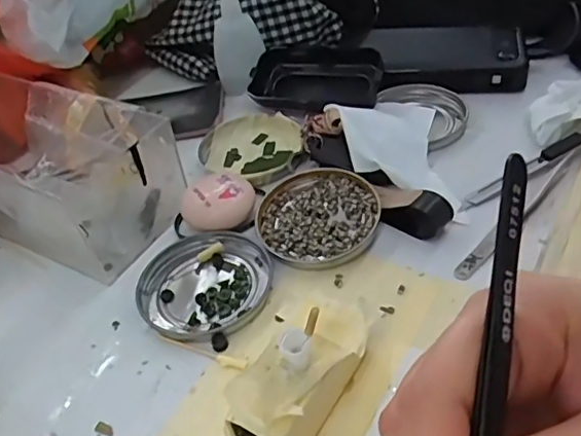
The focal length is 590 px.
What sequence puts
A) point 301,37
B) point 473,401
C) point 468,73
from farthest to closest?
point 301,37 > point 468,73 > point 473,401

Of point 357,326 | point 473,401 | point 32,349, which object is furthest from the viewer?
point 32,349

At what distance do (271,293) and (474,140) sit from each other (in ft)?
0.640

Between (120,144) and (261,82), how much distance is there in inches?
5.54

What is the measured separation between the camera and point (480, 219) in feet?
1.202

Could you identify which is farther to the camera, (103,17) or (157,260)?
(103,17)

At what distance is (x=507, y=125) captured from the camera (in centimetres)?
43.3

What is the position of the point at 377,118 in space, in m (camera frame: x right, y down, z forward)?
(0.064, -0.073, 0.430)

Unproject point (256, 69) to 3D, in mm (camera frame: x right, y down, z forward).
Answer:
(-28, -126, 501)

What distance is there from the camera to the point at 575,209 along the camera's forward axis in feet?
1.193

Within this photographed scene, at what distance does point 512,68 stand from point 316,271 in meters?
0.241

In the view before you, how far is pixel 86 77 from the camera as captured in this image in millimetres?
522

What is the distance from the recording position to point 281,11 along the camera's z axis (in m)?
0.501

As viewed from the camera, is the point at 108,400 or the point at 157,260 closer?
the point at 108,400

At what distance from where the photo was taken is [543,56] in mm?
489

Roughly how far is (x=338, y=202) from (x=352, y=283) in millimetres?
63

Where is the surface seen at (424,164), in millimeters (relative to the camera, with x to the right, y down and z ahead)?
(94, -38, 410)

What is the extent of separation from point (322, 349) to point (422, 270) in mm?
98

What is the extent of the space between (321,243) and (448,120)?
0.167 metres

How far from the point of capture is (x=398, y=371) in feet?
0.985

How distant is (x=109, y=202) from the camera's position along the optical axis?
0.359 meters

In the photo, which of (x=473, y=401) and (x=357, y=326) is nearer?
(x=473, y=401)

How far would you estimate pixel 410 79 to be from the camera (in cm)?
47.7
